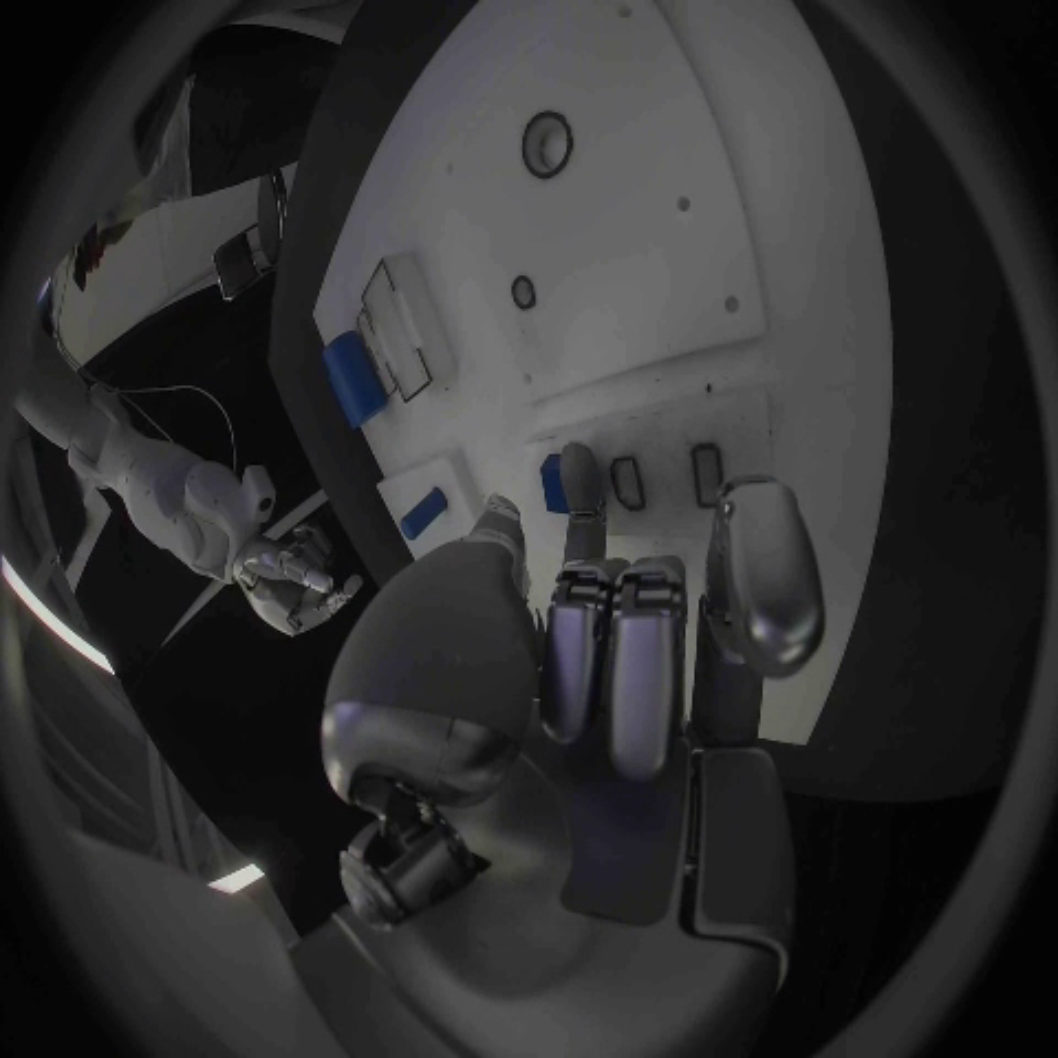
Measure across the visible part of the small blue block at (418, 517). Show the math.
Actual span ≈ 3.8 cm
Edge pixels: (403, 533), (442, 494)
Apparent span = √((442 - 403)² + (533 - 494)²) = 55 px
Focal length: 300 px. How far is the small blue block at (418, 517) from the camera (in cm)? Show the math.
Distance = focal length × actual span / apparent span = 300 × 3.8 / 55 = 20.7 cm
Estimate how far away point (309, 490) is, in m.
1.09
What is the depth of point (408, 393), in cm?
17.4
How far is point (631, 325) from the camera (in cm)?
9.7
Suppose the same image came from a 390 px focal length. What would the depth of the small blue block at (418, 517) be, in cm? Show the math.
Distance = focal length × actual span / apparent span = 390 × 3.8 / 55 = 26.9 cm
